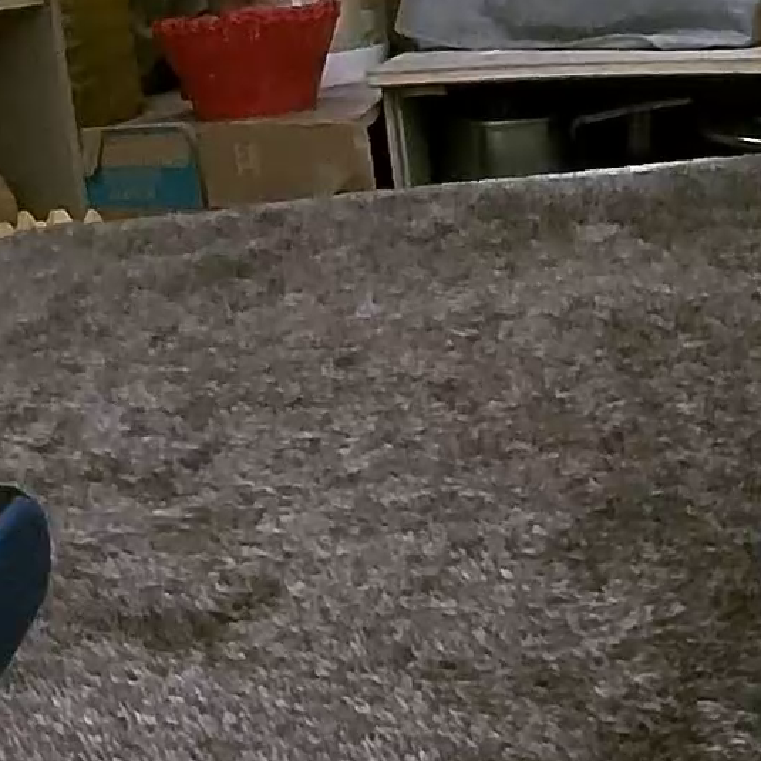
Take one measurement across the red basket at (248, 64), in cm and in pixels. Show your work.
Real size ~ 18.1 cm
Edge pixels: (177, 73), (328, 52)
Size in pixels = sqrt((328 - 177)**2 + (73 - 52)**2) = 152 px
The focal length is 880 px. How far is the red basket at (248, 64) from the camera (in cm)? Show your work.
Distance = focal length * real size / size in pixels = 880 * 18.1 / 152 = 104.8 cm
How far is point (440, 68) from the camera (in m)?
0.998
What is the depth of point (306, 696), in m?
0.209
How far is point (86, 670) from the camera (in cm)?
22.0
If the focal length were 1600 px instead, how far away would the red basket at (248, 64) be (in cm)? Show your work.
Distance = focal length * real size / size in pixels = 1600 * 18.1 / 152 = 190.5 cm
